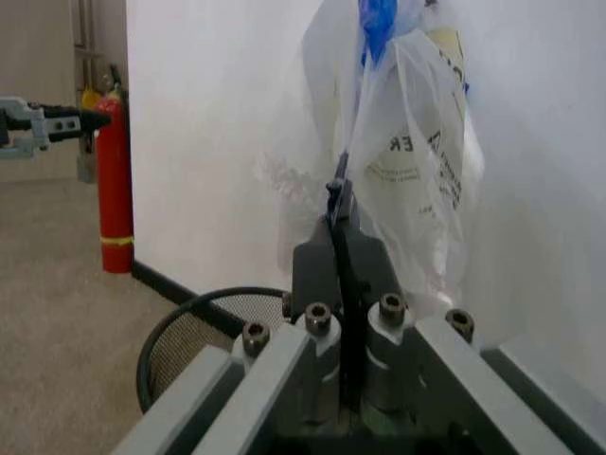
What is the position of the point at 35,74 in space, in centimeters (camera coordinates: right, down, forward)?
(-147.1, -65.2, 168.2)

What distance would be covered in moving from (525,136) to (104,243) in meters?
1.15

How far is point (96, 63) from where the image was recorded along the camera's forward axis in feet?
9.04

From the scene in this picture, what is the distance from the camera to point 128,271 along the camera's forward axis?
3.415 ft

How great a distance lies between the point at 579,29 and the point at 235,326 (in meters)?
0.77

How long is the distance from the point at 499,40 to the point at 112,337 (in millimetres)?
922

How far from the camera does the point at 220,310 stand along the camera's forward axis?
82.5 cm

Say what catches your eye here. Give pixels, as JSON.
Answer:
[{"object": "bag", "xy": [407, 161]}]

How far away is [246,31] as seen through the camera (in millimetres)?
669

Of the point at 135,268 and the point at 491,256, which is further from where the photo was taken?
the point at 135,268

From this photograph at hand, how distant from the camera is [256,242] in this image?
2.405ft

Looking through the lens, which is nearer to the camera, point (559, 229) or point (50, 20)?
point (559, 229)

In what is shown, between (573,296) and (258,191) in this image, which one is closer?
(573,296)

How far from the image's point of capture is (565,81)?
0.42 m

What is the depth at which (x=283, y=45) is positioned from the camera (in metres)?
0.63

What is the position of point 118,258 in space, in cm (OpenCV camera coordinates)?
(-60.9, 6.8, 102.1)

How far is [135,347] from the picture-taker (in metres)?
0.74

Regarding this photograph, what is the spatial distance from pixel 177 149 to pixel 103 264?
0.47 m
